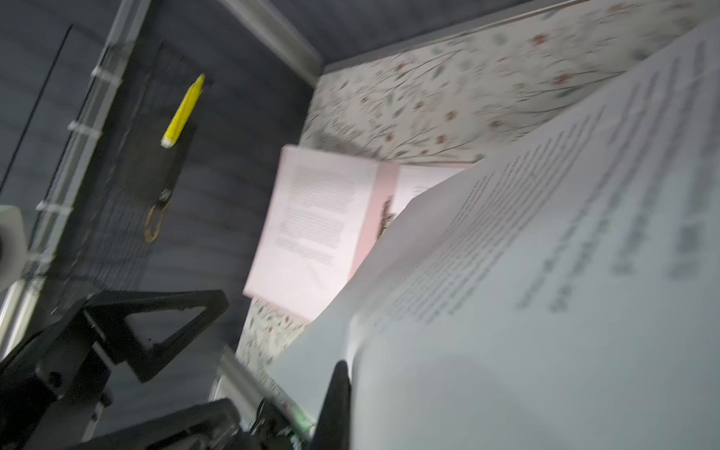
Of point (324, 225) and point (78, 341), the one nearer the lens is point (78, 341).
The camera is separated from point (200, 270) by sixty-one centimetres.
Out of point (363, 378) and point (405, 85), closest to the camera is point (363, 378).
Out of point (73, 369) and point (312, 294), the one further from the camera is point (312, 294).
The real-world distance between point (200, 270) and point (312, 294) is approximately thirty centimetres.
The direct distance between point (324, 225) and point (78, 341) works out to thirty-nine centimetres.
